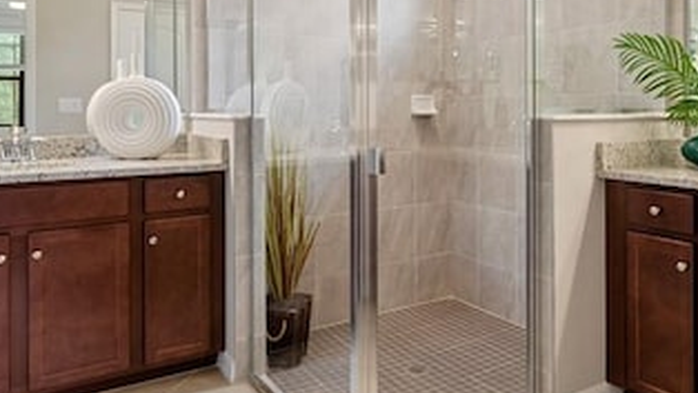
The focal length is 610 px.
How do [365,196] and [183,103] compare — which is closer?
[365,196]

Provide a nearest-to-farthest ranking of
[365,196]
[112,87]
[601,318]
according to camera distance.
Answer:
1. [365,196]
2. [601,318]
3. [112,87]

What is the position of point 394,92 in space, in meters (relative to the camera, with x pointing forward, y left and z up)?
(2.39, -0.19, 0.42)

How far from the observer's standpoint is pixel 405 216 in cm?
284

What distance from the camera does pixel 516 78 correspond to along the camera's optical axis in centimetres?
232

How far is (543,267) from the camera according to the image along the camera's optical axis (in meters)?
2.19

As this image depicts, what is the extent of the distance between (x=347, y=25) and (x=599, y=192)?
1138mm

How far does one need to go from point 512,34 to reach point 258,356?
5.56 feet

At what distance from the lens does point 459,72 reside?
263 centimetres

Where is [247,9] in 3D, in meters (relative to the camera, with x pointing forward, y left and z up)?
(2.62, 0.43, 0.82)

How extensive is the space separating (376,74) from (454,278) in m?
1.44

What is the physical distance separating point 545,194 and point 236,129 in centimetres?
128

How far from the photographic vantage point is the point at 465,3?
8.79 ft

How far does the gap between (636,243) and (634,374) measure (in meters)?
0.47

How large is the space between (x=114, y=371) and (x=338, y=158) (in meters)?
1.26

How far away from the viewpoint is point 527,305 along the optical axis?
2.30 m

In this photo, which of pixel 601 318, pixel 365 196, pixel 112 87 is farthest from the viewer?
pixel 112 87

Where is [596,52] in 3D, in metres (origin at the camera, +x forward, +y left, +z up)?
(2.53, -1.10, 0.64)

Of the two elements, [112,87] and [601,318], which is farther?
[112,87]

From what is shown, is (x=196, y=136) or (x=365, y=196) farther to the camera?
(x=196, y=136)

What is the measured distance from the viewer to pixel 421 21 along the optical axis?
2.57 metres

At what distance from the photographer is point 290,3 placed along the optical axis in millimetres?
2455

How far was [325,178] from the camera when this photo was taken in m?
2.28
